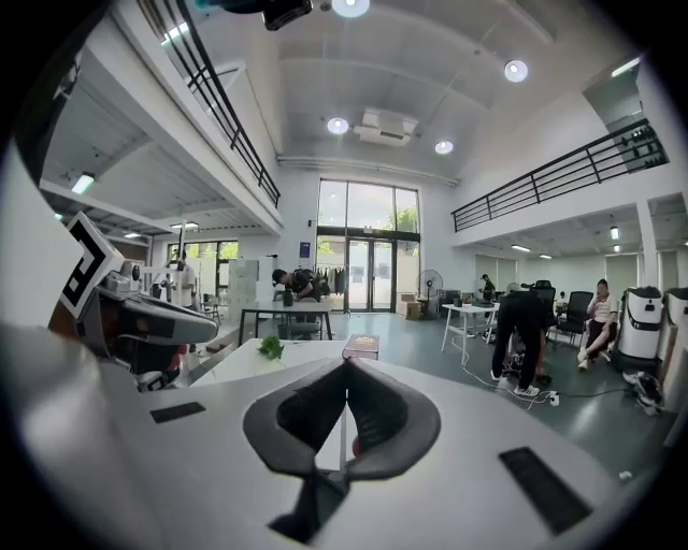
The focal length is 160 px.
Pixel (338, 184) has a depth from the camera of 5.02 m.
Seen from the camera, pixel (498, 263) lies at a depth of 4.75 m.
Measured point to point, pixel (266, 246) and pixel (338, 184) are 3.09 m apart.
The distance between the lens and pixel (266, 246) is 4.49 m.
Between pixel (267, 162) and pixel (368, 227), the distance is 3.52 m.
Pixel (498, 263) and pixel (324, 261) sit about 6.25 m from each other.
Of pixel (368, 227) and pixel (267, 162), the one in front from the camera's view is pixel (267, 162).
Measured from the camera, pixel (324, 261) is 4.94 m away.
